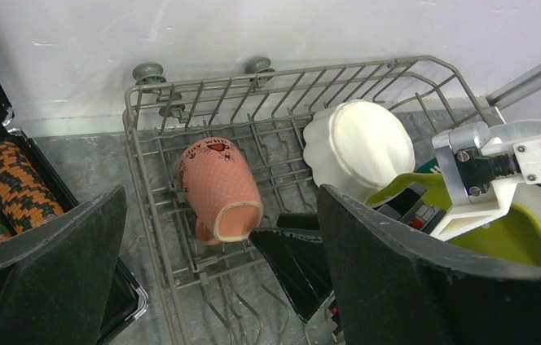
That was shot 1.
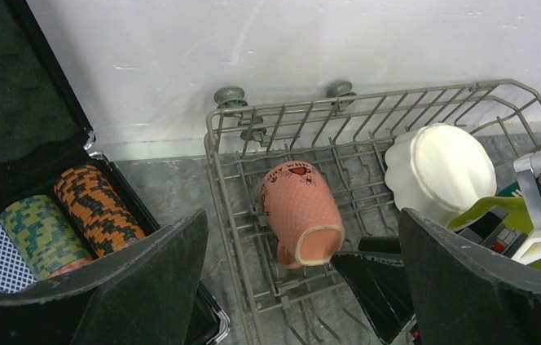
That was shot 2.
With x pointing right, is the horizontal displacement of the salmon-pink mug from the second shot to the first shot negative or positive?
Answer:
Negative
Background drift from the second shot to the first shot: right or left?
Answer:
Left
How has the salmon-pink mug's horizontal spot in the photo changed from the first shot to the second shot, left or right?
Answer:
Right
